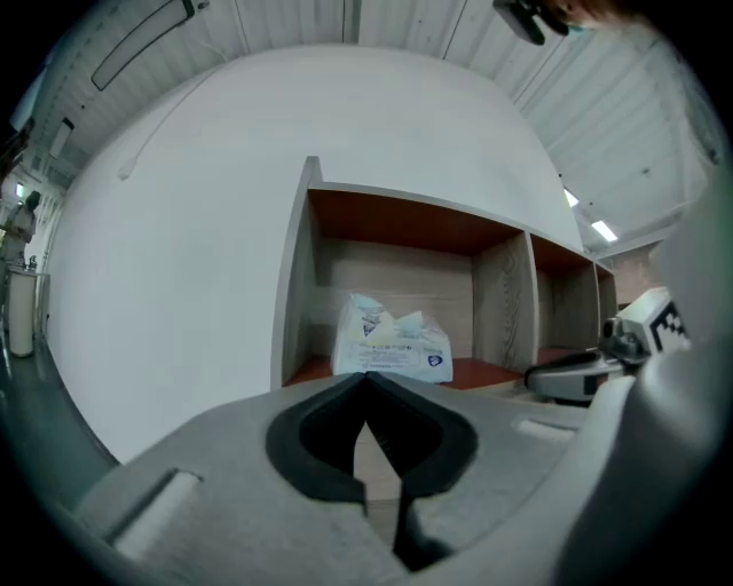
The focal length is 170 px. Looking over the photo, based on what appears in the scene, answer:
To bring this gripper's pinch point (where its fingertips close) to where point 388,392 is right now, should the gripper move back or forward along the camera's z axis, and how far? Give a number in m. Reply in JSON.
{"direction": "back", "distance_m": 0.030}

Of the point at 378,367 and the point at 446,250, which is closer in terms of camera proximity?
the point at 378,367

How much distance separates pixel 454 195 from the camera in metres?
0.354

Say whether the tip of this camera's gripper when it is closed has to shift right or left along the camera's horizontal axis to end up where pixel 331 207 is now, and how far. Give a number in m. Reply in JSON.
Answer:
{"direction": "left", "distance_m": 0.052}

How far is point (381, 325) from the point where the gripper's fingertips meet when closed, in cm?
7.3

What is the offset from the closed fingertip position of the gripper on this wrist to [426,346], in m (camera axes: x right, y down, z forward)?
(0.057, 0.007, 0.068)

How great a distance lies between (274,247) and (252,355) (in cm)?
19.9

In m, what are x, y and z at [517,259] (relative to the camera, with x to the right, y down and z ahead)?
(0.225, -0.048, 0.210)

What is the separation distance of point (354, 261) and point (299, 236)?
13.8cm

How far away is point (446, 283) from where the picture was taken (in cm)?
31.1

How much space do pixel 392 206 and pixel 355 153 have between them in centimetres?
27.2

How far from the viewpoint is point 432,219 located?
20.9 centimetres

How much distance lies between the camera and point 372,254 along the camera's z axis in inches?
11.90

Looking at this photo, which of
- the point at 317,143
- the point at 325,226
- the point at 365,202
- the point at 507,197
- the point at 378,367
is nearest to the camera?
the point at 378,367

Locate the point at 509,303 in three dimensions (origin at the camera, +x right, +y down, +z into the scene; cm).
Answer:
(21.9, 2.0, 22.3)

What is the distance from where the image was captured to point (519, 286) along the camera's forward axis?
20.5 centimetres

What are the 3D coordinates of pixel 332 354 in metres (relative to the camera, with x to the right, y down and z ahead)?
(-0.056, 0.103, 0.270)

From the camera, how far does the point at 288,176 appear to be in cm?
31.6

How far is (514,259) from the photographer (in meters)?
0.214

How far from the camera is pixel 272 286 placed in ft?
0.927

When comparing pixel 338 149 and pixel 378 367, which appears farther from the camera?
pixel 338 149

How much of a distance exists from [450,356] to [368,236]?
0.711 ft

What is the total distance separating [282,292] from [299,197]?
101 mm

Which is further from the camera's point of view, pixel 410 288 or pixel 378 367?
pixel 410 288

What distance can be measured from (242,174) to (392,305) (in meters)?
0.447

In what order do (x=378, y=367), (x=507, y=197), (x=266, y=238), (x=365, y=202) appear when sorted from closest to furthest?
(x=378, y=367) < (x=365, y=202) < (x=266, y=238) < (x=507, y=197)

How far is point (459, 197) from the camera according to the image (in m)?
0.355
